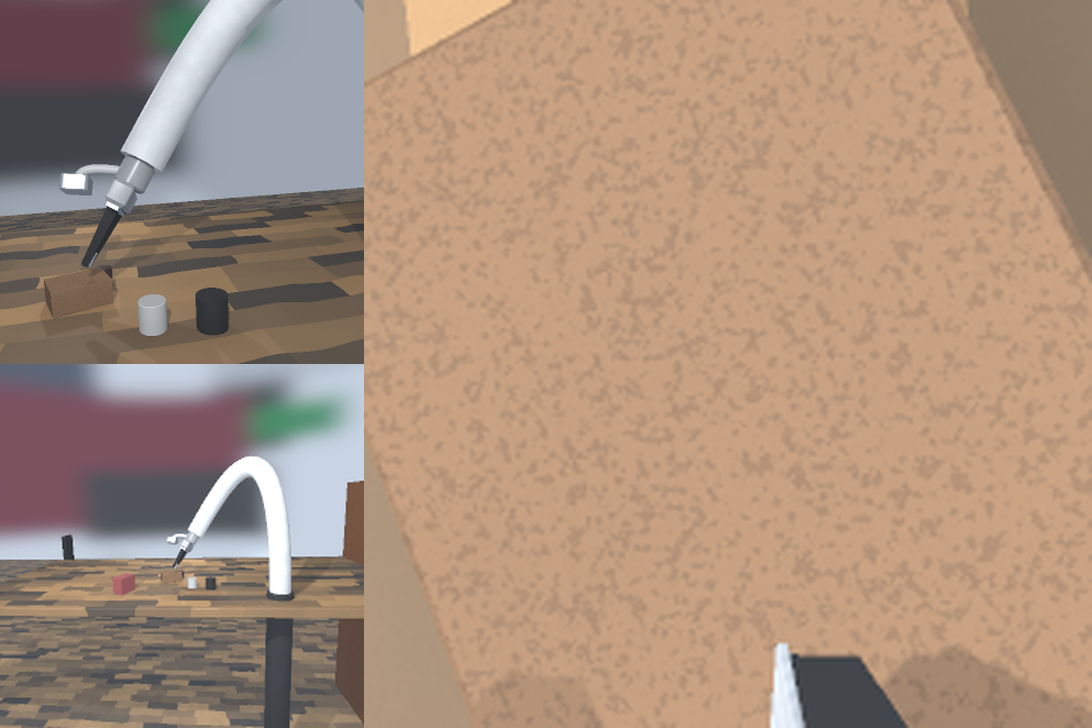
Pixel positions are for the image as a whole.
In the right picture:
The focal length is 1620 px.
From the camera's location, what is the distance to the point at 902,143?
0.121 metres

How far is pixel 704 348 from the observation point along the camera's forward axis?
123 millimetres

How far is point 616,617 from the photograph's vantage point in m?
0.123

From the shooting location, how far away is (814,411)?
0.121 meters

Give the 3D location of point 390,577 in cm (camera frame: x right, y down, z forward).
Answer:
(-3.5, 2.2, 16.6)

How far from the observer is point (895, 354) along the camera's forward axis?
0.394 ft

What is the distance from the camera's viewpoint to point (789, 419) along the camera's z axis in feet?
0.398

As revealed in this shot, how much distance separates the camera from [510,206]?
0.127 m

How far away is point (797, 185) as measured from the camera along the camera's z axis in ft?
0.402
